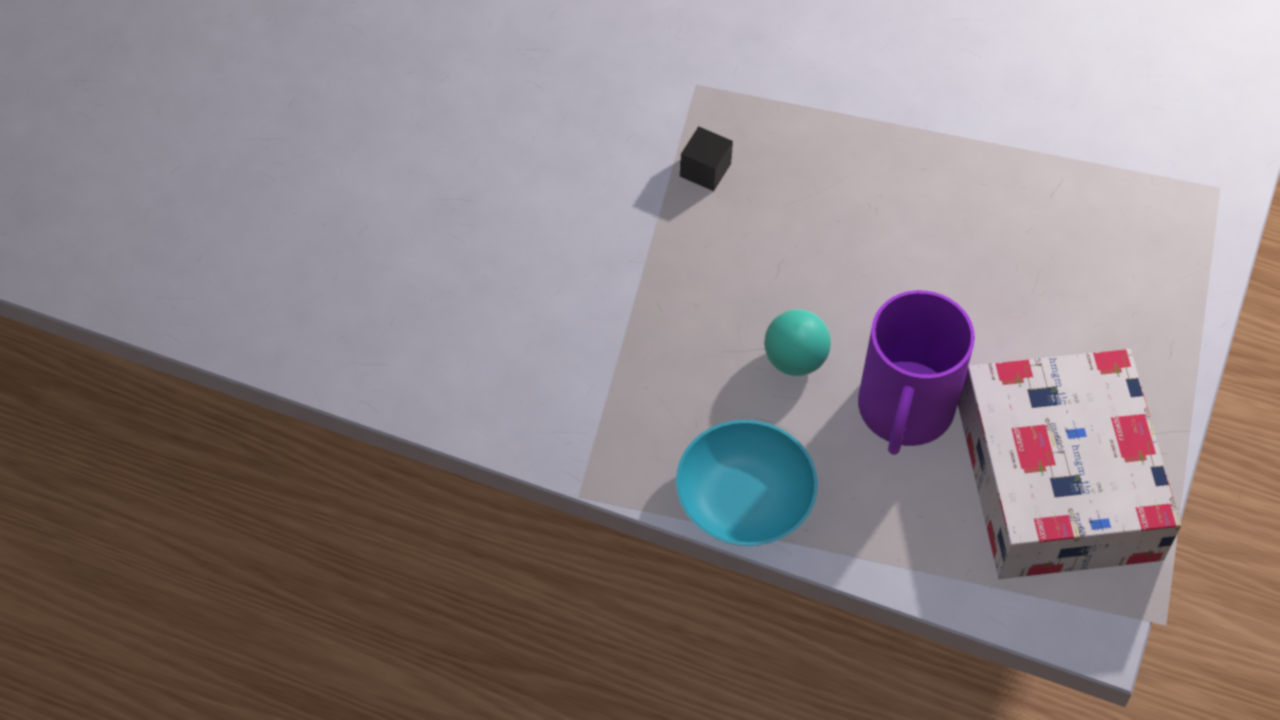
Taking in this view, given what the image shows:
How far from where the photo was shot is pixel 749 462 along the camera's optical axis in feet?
6.013

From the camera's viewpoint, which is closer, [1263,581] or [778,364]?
[778,364]

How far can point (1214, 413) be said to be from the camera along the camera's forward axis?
2728mm

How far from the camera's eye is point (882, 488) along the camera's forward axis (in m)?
1.826

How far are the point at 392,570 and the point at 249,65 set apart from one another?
0.766 m

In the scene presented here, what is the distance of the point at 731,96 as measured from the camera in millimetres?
2036

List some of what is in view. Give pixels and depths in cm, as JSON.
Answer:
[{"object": "ball", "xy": [797, 342], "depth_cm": 183.7}, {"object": "mug", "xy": [916, 347], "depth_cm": 186.4}]

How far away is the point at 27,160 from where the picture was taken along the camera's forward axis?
6.523 ft

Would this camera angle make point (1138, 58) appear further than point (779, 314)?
Yes

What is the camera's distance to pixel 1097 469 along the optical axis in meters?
1.765

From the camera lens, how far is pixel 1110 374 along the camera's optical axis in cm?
181.1

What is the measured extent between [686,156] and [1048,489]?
451mm

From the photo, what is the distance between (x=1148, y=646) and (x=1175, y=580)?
0.312 ft

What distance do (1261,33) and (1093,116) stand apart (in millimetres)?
198

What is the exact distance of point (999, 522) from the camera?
1.760m

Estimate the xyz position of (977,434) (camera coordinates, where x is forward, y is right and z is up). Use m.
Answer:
(1.805, 0.277, -0.061)

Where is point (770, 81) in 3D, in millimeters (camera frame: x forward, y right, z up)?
(2046, 122, 260)

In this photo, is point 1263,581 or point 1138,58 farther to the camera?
point 1263,581
